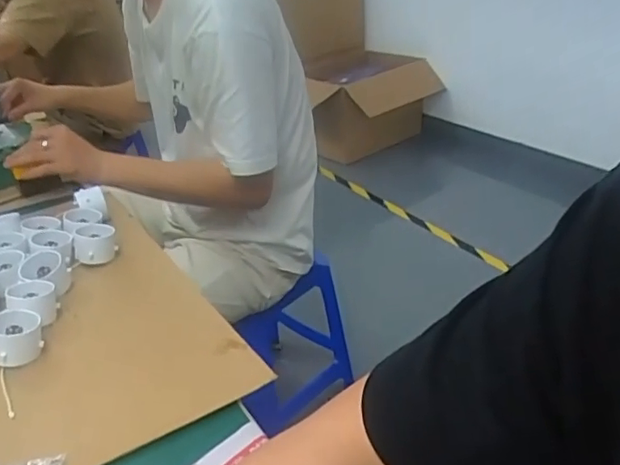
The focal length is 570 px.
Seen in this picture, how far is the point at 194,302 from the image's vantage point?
0.62 m

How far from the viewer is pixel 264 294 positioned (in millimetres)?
1081

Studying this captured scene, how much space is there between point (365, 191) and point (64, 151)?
1723mm

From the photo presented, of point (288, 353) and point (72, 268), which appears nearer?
point (72, 268)

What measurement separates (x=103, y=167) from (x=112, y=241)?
258mm

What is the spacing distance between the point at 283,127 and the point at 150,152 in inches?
52.92

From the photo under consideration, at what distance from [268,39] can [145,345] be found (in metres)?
0.53

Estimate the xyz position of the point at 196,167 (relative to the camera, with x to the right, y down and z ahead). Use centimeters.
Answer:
(-18.2, -10.4, 89.9)

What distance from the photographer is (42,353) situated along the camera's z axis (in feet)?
1.79

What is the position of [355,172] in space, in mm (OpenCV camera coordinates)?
(193, -263, 2537)

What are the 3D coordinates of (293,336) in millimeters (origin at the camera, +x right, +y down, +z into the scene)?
(-46, 278, 1545)

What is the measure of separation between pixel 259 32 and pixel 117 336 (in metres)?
0.52

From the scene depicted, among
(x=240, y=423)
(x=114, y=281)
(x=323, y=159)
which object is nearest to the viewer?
(x=240, y=423)

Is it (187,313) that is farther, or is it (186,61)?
(186,61)

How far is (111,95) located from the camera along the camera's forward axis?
1.20 m

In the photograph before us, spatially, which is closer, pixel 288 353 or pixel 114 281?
pixel 114 281

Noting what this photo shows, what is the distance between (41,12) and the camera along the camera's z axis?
1922mm

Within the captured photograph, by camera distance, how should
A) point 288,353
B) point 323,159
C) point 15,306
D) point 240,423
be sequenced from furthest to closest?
point 323,159
point 288,353
point 15,306
point 240,423

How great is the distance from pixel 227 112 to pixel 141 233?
8.90 inches

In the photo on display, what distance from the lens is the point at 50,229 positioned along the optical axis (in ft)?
2.32

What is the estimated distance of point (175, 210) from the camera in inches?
43.13

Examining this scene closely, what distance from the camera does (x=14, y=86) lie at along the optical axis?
1.05 meters

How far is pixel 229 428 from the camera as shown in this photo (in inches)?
18.73
